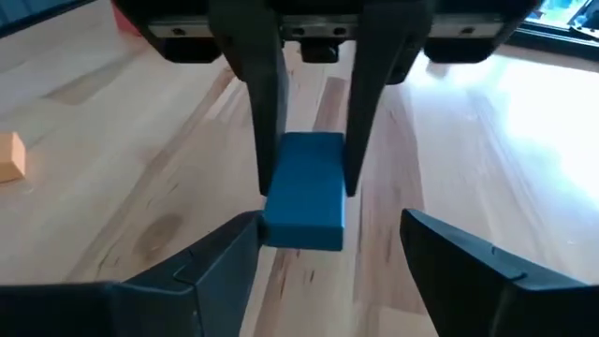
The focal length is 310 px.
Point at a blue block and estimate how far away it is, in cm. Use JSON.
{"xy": [304, 212], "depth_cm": 10.8}
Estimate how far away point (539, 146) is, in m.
0.280
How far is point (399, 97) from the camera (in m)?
0.308
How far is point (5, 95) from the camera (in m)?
0.233
